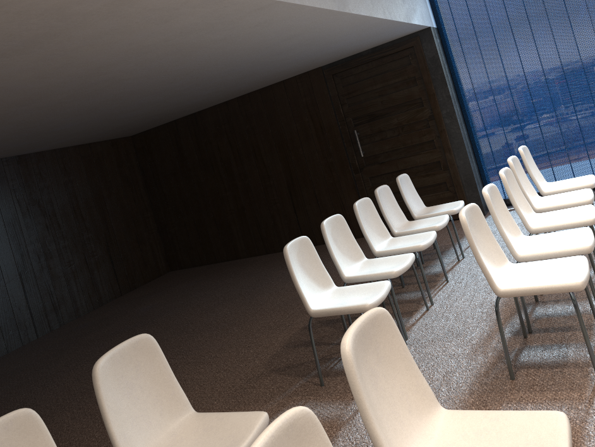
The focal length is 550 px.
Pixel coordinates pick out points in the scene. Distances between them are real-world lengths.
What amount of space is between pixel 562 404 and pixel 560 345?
0.62 metres

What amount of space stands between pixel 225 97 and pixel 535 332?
5594 millimetres

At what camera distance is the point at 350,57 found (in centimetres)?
727

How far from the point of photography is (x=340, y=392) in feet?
11.6

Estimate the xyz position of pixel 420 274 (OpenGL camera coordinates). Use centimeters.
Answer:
(117, -47, -540)

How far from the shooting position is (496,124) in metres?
6.86

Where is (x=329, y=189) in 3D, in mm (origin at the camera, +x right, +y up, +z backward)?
(455, 490, -7929)

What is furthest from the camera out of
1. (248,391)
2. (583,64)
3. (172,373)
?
(583,64)

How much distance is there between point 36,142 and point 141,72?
124 inches

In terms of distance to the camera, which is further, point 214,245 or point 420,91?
point 214,245

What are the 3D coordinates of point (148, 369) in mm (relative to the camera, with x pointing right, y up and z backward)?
(-669, -647, -2590)

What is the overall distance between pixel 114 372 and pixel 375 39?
17.0 ft

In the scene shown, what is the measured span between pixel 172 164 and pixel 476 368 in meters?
6.89

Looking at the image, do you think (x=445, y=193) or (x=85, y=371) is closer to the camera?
(x=85, y=371)

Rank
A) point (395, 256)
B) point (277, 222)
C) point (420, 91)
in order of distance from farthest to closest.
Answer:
point (277, 222)
point (420, 91)
point (395, 256)

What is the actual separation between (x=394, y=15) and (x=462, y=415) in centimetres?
450

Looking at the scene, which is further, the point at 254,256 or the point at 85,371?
the point at 254,256

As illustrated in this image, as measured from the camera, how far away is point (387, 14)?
17.5ft

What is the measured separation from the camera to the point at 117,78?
175 inches

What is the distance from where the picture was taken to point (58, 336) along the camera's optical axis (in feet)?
24.1

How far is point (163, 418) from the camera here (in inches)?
101

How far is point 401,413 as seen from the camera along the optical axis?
1958 millimetres

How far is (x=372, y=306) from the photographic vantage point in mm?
3472
